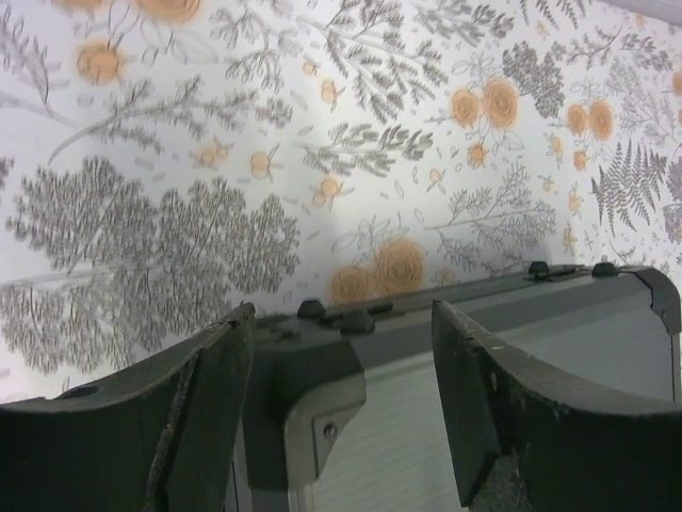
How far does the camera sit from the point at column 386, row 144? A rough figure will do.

The camera sees the point at column 386, row 144 at a depth of 12 in.

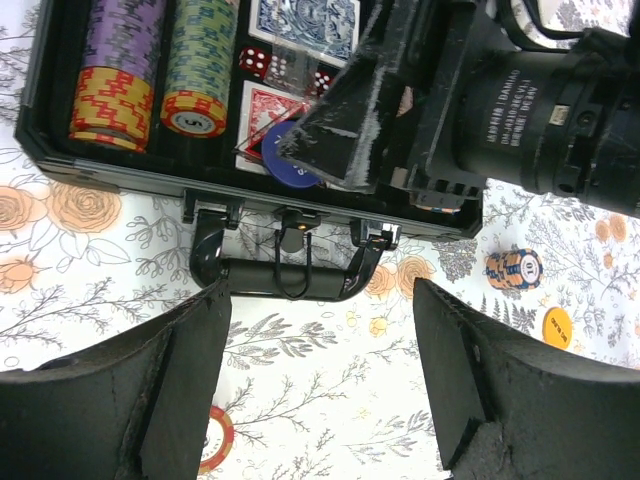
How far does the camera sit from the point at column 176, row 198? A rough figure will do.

The camera sees the point at column 176, row 198 at a depth of 11 in.

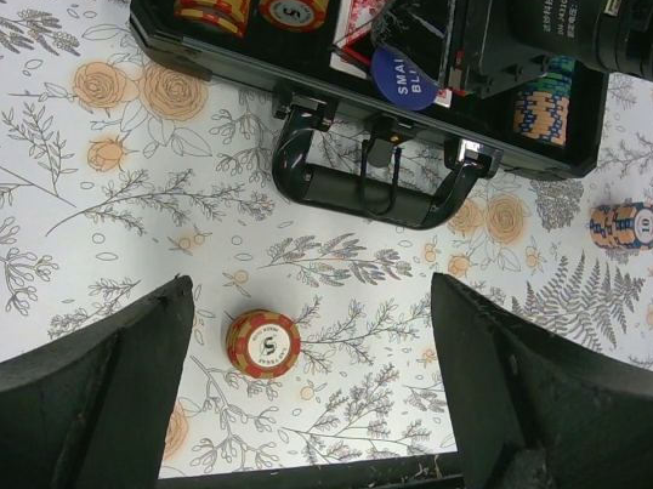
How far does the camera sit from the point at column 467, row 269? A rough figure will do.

The camera sees the point at column 467, row 269 at a depth of 14 in.

